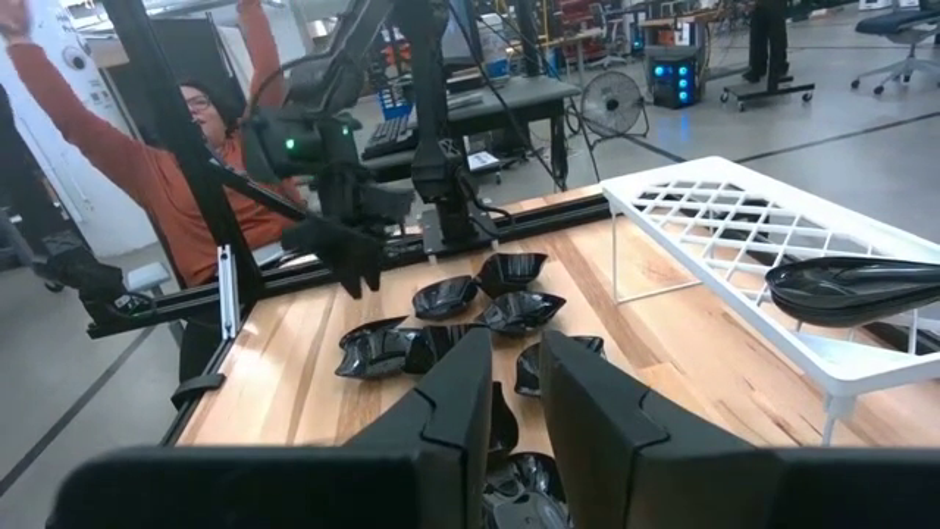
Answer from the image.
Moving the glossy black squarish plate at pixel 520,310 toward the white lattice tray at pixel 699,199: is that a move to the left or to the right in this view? right
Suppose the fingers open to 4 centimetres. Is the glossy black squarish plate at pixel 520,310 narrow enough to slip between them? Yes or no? no
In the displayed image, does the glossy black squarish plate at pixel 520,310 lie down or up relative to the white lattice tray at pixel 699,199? down
